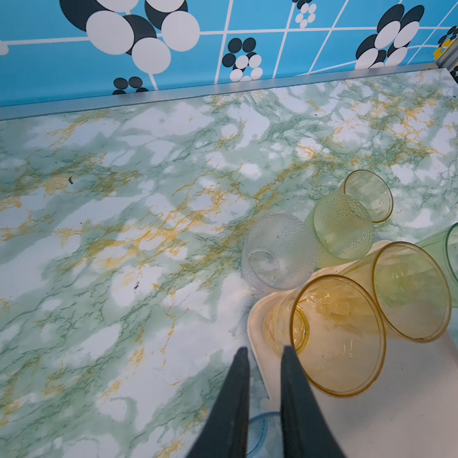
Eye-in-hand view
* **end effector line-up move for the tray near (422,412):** 213 mm right, 282 mm down
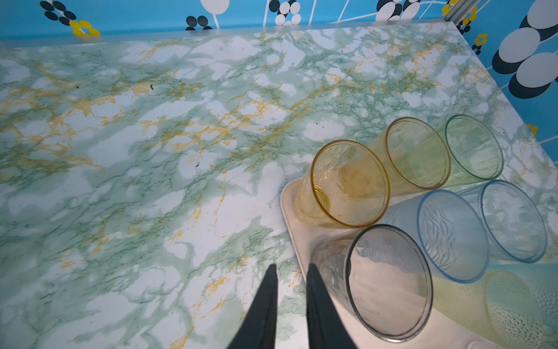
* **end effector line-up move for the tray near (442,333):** 235 mm right, 262 mm down
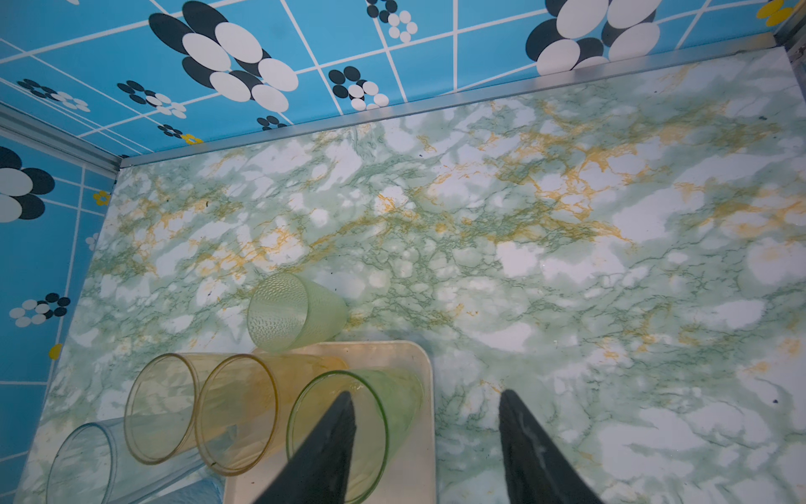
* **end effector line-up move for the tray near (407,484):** 14 mm left, 266 mm down
